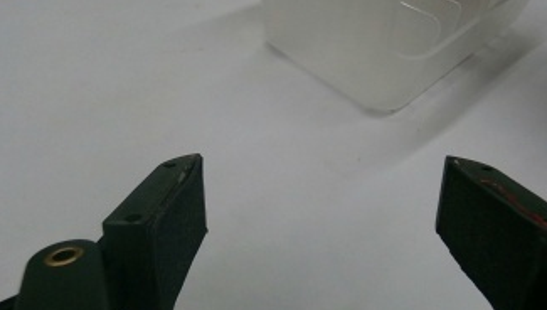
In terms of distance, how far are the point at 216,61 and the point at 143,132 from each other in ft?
0.275

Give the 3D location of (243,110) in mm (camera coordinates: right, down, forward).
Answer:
(-20, -30, 243)

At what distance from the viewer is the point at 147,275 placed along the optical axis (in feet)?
0.227

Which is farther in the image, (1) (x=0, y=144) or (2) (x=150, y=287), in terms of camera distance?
(1) (x=0, y=144)

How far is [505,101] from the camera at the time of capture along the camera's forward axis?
10.26 inches

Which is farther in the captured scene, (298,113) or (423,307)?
(298,113)

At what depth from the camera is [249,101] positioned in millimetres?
249

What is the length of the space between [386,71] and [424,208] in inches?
3.19

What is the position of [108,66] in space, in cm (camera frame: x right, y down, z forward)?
(-12.0, -6.4, 27.0)

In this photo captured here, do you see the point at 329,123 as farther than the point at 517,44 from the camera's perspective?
No

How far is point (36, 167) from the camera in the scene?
207 mm

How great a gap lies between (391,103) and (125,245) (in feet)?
0.668

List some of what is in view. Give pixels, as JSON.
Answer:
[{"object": "clear ribbed plastic bin", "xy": [399, 32]}]

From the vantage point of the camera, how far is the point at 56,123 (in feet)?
0.755

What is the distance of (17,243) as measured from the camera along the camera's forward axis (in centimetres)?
17.7

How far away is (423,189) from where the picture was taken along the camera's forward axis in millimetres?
205

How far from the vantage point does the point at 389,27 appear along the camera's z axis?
191mm
